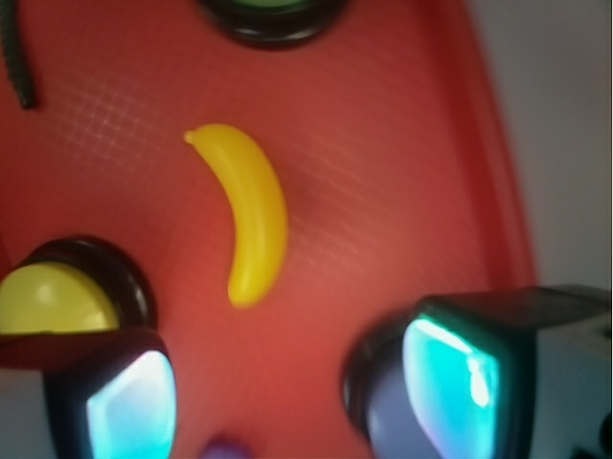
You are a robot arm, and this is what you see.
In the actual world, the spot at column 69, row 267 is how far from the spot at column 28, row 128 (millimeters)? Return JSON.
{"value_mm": 82}
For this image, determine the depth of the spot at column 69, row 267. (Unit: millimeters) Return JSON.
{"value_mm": 143}
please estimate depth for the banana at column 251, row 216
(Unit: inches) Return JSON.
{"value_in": 5.4}
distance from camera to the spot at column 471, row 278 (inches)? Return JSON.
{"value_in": 6.6}
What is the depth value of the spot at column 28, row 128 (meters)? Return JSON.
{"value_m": 0.157}
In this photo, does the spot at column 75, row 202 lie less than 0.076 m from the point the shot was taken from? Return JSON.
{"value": false}
